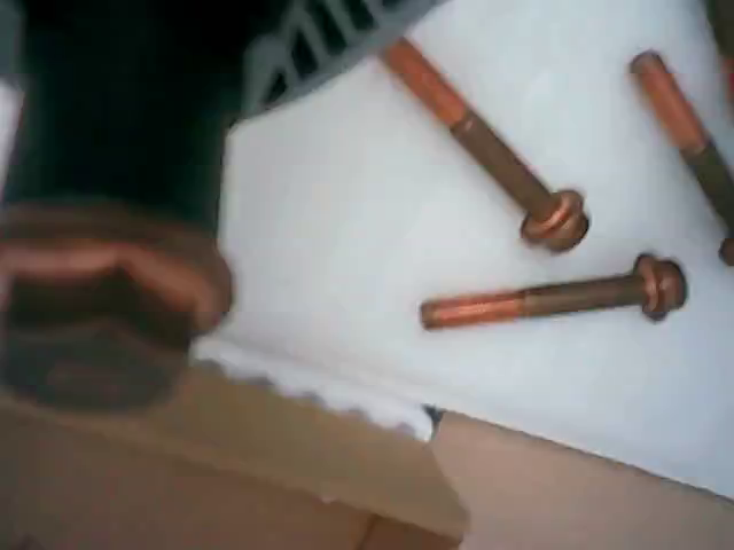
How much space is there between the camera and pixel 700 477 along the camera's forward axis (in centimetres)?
22.7

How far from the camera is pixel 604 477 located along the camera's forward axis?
23.2 centimetres

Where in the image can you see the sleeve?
(116, 115)
